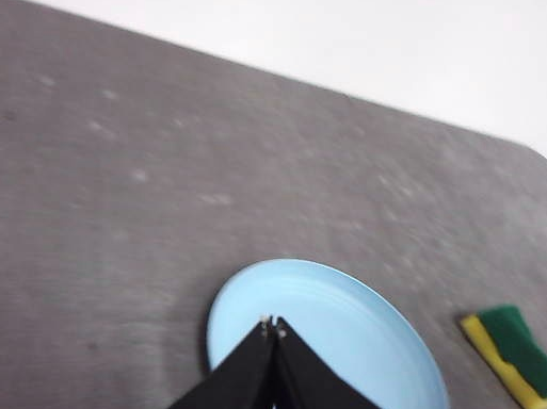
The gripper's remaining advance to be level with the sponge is 10.1 inches.
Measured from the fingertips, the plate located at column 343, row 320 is 12.4 inches away.
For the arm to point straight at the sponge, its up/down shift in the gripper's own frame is 8.3 inches down.
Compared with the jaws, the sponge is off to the right.
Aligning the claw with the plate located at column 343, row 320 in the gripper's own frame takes 2.5 inches right and 6.0 inches down.
